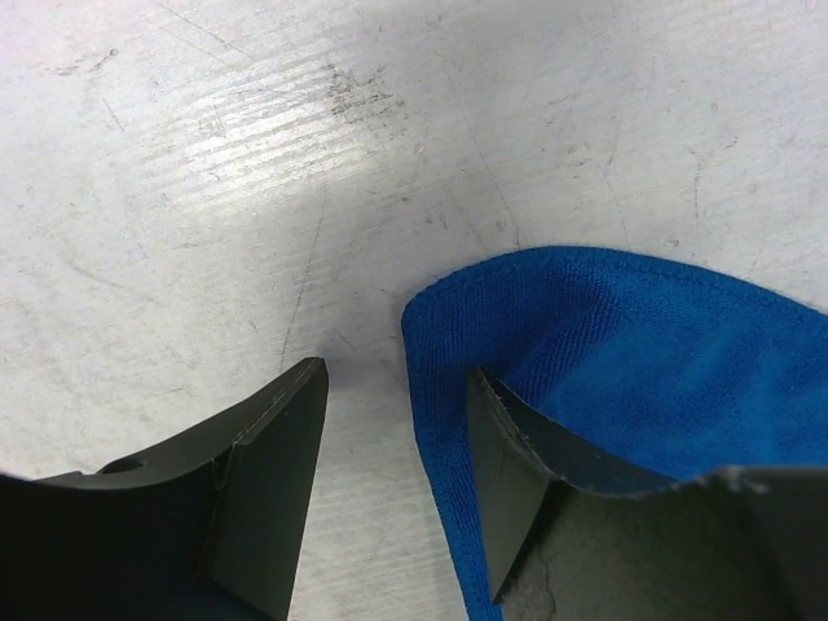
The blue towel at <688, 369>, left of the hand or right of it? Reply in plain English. The answer is right.
